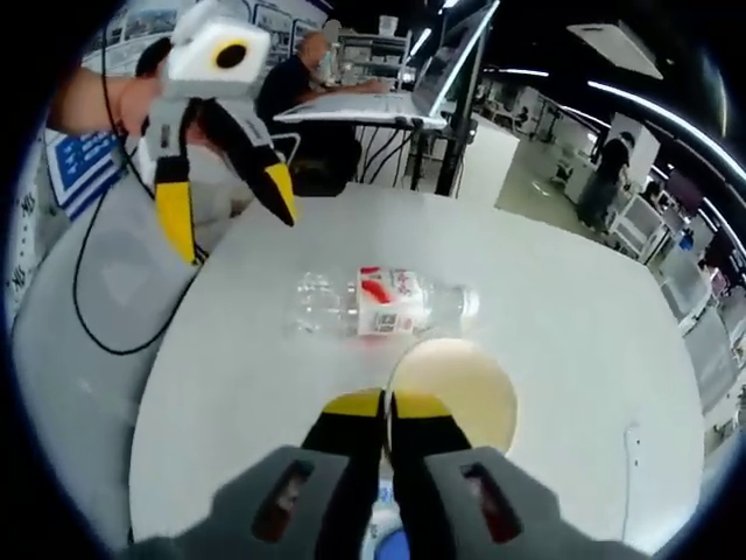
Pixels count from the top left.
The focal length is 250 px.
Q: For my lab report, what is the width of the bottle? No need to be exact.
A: 56 mm.
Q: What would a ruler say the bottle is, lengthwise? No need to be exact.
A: 184 mm.
